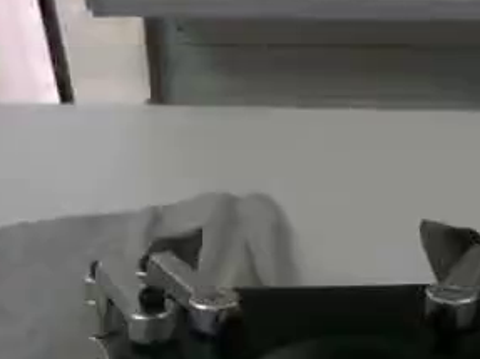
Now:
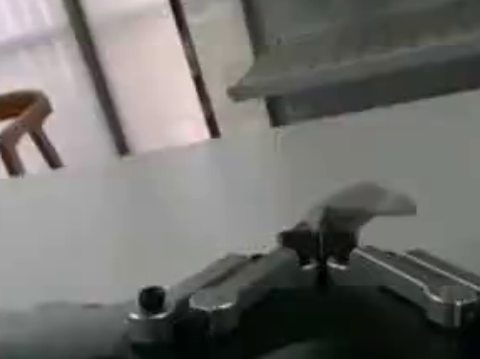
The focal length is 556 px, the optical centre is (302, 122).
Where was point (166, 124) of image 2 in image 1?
[16, 14]
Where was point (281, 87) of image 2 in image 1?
[164, 9]
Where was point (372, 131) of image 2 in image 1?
[262, 160]
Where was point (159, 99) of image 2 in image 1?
out of view
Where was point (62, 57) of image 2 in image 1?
out of view
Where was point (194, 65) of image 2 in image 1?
out of view
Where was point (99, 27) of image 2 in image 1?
out of view
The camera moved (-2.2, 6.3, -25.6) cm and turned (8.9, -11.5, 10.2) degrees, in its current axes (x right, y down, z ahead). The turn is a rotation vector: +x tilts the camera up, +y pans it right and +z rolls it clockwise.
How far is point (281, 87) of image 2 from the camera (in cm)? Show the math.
In image 1: (164, 9)
Lens distortion: small
With the camera's turn undone = (164, 9) rotated by (-8.9, 11.5, -10.2) degrees = (270, 114)
Parallax in y = 114 - 87 = 27 px
Pixels from centre = 114 - 122 = -8 px
Depth = (focal length * move down - pixels from centre * move ahead) / parallax = (556 * 6.3 - (-8) * (-25.6)) / 27 = (3502.8 - 204.8) / 27 = 3298 / 27 = 122.1 cm
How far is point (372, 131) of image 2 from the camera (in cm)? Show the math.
In image 1: (262, 160)
Lens distortion: small
With the camera's turn undone = (262, 160) rotated by (-8.9, 11.5, -10.2) degrees = (390, 245)
Parallax in y = 245 - 131 = 114 px
Pixels from centre = 245 - 122 = 123 px
Depth = (focal length * move down - pixels from centre * move ahead) / parallax = (556 * 6.3 - 123 * (-25.6)) / 114 = (3502.8 - (-3148.8)) / 114 = 6651.6 / 114 = 58.3 cm
